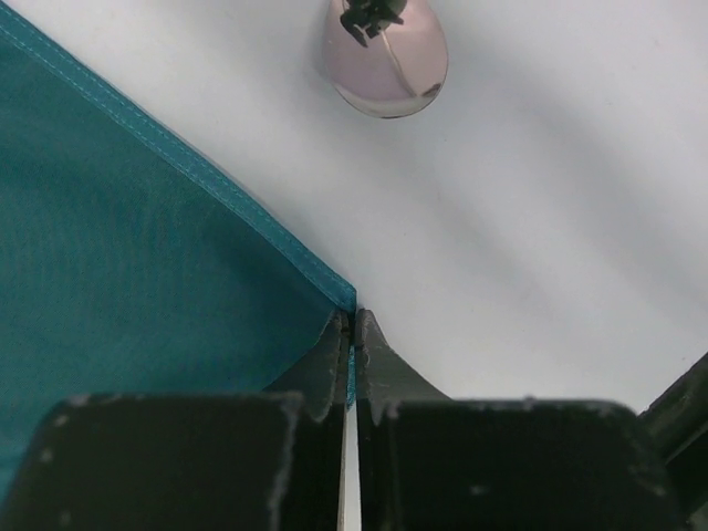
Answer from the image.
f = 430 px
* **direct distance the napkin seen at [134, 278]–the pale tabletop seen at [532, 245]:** 14 cm
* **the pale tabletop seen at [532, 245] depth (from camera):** 15 cm
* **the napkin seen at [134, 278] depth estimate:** 15 cm
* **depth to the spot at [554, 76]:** 14 cm
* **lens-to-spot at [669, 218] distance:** 15 cm
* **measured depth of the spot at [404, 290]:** 15 cm
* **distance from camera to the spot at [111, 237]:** 14 cm
